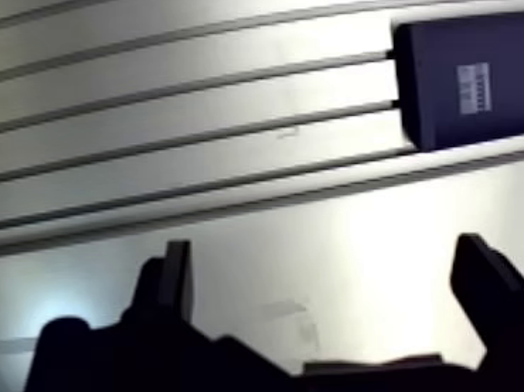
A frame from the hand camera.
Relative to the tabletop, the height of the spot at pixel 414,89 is 0.9 inches.
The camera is 19.9 inches above the tabletop.
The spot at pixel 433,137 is 1.0 inches above the tabletop.
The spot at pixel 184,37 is 0.0 inches above the tabletop.
